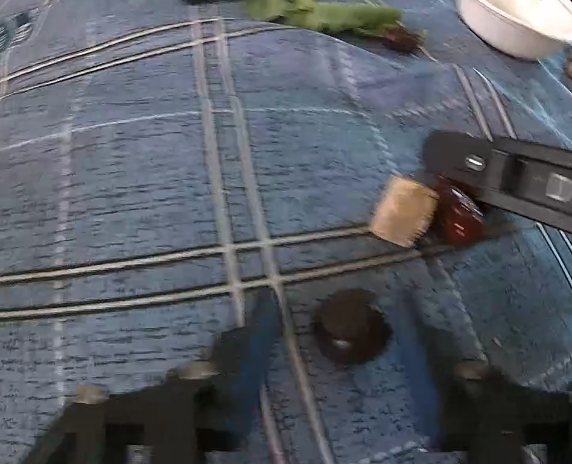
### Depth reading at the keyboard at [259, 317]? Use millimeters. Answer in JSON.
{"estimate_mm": null}

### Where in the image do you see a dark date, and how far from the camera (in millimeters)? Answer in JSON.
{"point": [351, 334], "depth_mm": 114}

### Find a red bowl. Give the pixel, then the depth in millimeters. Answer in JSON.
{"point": null, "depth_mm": null}

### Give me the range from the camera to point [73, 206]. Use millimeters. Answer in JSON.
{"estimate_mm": 145}

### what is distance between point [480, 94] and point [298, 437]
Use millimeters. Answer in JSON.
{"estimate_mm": 208}

